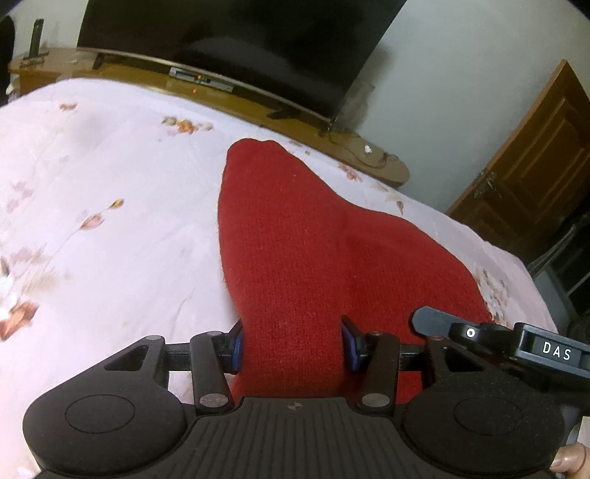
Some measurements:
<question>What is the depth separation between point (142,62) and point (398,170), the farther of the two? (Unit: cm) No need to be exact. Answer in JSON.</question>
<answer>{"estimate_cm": 39}</answer>
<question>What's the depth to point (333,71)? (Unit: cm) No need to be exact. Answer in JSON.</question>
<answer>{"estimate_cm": 83}</answer>
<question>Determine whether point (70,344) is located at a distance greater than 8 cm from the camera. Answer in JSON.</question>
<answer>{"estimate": true}</answer>
